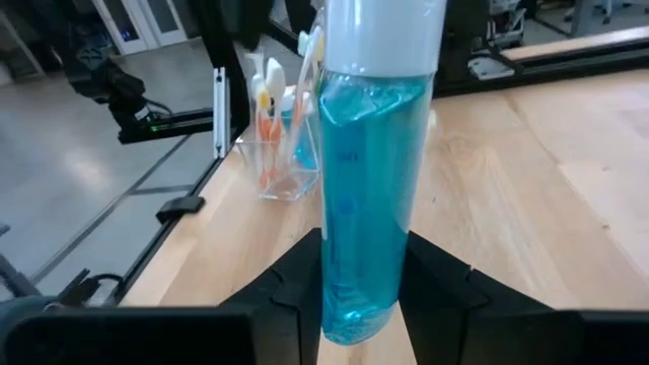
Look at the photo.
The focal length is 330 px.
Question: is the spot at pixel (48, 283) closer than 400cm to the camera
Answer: Yes.

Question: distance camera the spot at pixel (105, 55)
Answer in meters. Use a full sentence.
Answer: The z-distance from the camera to the spot at pixel (105, 55) is 0.572m.

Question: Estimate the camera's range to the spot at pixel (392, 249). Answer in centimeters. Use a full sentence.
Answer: The camera is separated from the spot at pixel (392, 249) by 8.0cm.

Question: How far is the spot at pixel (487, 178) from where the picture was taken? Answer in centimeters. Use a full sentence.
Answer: Measured from the camera, the spot at pixel (487, 178) is 34.0cm away.

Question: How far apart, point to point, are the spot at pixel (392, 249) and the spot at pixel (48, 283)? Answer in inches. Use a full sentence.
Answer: The spot at pixel (392, 249) and the spot at pixel (48, 283) sit about 86.2in from each other.

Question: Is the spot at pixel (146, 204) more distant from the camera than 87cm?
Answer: Yes.

